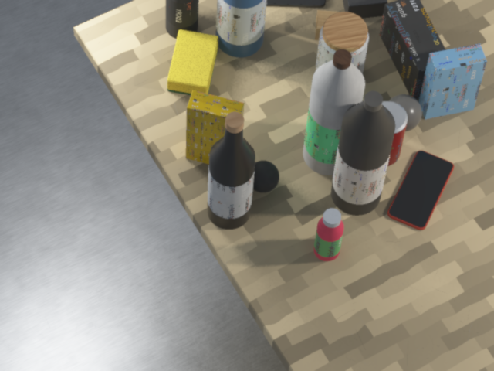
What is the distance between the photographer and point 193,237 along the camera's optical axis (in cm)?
397.9

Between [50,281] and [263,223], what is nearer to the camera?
[263,223]

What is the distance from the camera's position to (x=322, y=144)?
314.9 centimetres

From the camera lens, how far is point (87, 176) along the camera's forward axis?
13.265ft

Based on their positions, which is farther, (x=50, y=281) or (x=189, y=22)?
(x=50, y=281)

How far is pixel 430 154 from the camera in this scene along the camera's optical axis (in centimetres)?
325.3

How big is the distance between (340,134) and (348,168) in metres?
0.067

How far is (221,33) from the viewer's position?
330.7cm

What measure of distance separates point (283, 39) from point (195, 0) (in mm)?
196

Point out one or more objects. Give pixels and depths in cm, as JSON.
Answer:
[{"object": "ball", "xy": [265, 176], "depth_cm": 316.5}, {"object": "box", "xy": [452, 81], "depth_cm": 320.4}]

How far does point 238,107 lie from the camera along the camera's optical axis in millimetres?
3095

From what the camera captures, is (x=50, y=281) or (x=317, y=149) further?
(x=50, y=281)

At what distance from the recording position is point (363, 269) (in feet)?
10.316

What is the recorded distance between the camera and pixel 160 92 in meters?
3.304

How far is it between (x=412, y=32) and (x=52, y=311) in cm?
107.6

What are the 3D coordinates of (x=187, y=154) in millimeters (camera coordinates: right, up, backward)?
(-104, 55, -3223)

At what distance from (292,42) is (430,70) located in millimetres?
298

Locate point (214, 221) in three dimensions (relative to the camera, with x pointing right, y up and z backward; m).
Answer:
(-0.055, -0.062, -3.164)
